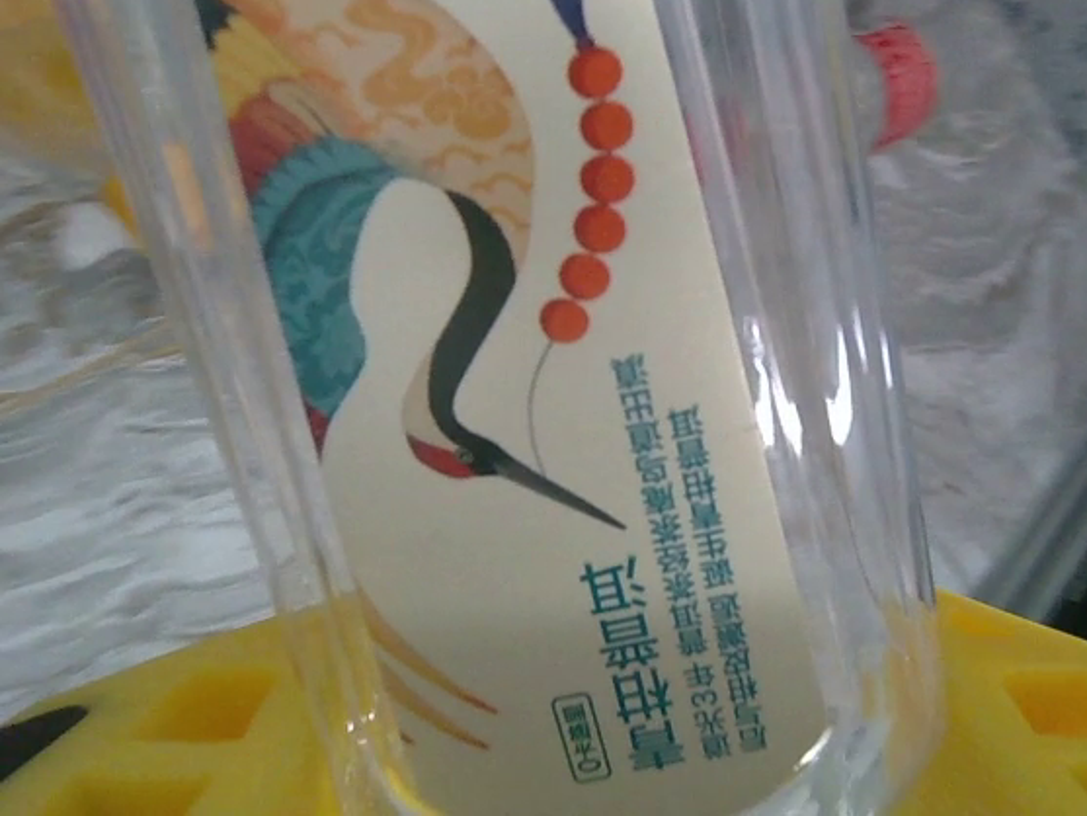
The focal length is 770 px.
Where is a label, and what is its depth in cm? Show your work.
Location: (908, 69)
Edge pixels: (892, 24), (910, 134)
Span in pixels = sqrt((910 - 892)^2 + (134 - 24)^2) = 111 px
Physical span: about 5.0 cm
Depth = focal length * physical span / span in pixels = 770 * 5.0 / 111 = 34.7 cm
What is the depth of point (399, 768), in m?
0.06
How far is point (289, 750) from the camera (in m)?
0.06
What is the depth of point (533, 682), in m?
0.06
